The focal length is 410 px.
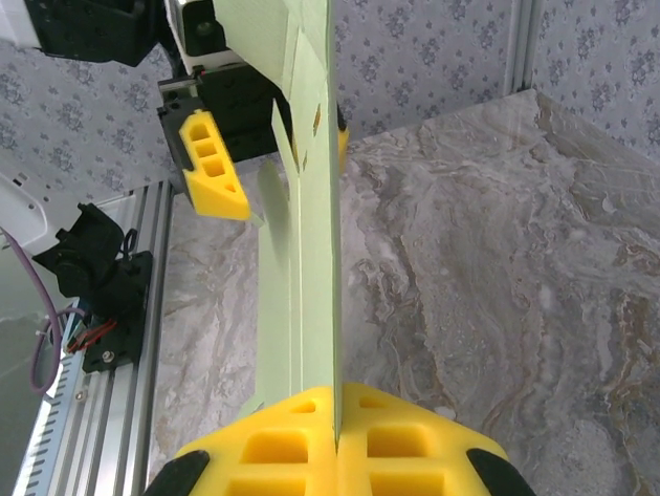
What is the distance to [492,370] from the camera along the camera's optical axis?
40.2 cm

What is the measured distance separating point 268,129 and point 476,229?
353 millimetres

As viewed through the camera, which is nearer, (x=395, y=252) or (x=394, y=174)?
(x=395, y=252)

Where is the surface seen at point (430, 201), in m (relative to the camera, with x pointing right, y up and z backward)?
(0.147, 0.067, -0.600)

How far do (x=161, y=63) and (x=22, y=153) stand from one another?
11.64 inches

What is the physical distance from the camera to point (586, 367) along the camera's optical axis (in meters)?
0.39

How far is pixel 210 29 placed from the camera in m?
0.22

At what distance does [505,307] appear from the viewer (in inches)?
17.69

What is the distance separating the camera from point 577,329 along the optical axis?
0.41 m

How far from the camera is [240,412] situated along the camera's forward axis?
0.41 metres

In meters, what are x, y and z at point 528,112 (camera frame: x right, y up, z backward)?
(0.350, 0.238, -0.716)

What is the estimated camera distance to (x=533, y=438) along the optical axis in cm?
35.2

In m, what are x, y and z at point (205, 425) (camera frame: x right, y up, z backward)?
(-0.129, -0.184, -0.422)

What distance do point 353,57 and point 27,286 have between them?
2.176ft

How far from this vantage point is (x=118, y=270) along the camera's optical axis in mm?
527

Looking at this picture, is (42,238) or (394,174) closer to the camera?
(42,238)

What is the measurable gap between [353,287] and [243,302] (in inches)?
5.69

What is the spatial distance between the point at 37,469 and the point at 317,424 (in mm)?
506

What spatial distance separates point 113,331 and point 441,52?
720 mm

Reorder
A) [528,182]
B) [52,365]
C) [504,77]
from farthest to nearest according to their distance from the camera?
[504,77]
[528,182]
[52,365]

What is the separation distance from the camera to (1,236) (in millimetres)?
656

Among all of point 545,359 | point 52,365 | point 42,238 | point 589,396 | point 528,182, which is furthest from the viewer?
point 528,182

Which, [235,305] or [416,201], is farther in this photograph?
[416,201]
